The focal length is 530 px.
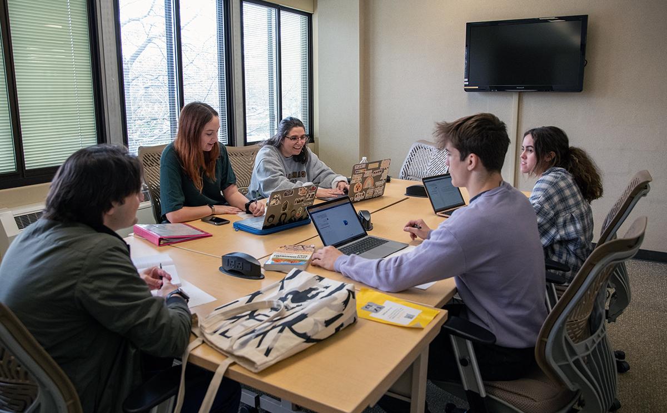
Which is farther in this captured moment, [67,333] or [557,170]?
[557,170]

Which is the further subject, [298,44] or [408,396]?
[298,44]

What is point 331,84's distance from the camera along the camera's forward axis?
576 centimetres

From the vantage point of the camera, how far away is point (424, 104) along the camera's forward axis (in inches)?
208

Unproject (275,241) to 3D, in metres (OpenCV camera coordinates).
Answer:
(-0.26, 0.16, 2.40)

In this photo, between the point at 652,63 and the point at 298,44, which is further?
the point at 298,44

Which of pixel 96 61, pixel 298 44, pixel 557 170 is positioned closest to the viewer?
pixel 557 170

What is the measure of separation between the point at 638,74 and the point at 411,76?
200cm

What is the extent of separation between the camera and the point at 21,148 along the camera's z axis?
339 cm

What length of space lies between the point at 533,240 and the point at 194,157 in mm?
1971

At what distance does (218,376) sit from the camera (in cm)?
126

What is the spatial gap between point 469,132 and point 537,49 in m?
3.28

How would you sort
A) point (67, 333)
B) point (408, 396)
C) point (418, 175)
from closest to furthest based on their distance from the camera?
point (67, 333), point (408, 396), point (418, 175)

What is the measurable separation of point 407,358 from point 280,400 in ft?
3.14

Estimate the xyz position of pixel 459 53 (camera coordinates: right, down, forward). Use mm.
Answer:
(1204, -1460, 5016)

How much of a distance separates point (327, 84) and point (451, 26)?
147cm

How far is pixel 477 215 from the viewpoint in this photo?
1.64 metres

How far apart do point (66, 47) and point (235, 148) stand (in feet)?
4.34

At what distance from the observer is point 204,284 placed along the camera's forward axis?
1837mm

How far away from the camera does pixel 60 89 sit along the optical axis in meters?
3.57

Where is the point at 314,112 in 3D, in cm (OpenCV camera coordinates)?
(-22, -108, 606)

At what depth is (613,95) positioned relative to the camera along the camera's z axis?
4379 mm

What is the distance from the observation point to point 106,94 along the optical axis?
383 centimetres
